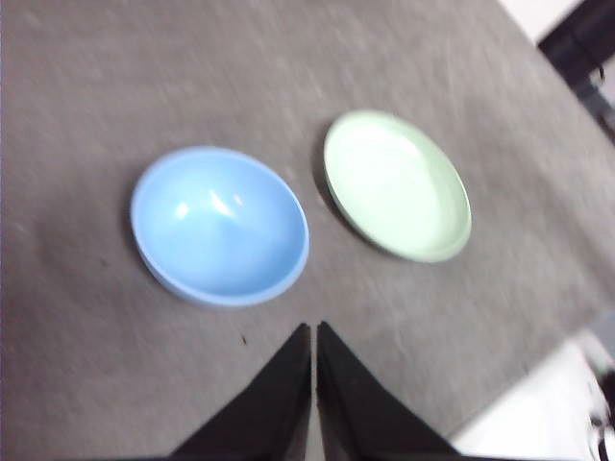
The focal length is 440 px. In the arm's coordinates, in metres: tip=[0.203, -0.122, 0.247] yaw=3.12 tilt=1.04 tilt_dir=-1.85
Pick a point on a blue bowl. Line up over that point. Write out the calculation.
Blue bowl: pixel (219, 225)
Where the gripper would land: (180, 460)
Offset right in the picture ~ -0.003 m
Offset up in the picture ~ 0.177 m
Picture right, in the arm's axes = (cos(yaw), sin(yaw)) = (cos(3.12), sin(3.12)) = (-1.000, 0.022)
Picture up, in the arm's axes = (-sin(yaw), cos(yaw)) = (-0.022, -1.000)
Move = offset right * picture right + offset up * picture up = -0.003 * (-1.000, 0.022) + 0.177 * (-0.022, -1.000) = (-0.001, -0.177) m
Goal = tip + move = (0.203, -0.122) + (-0.001, -0.177) = (0.202, -0.299) m
Distance to move = sqrt((-0.001)**2 + (-0.177)**2) = 0.177 m
Lined up to begin with (within 0.02 m)? 0.177 >= 0.02, so no
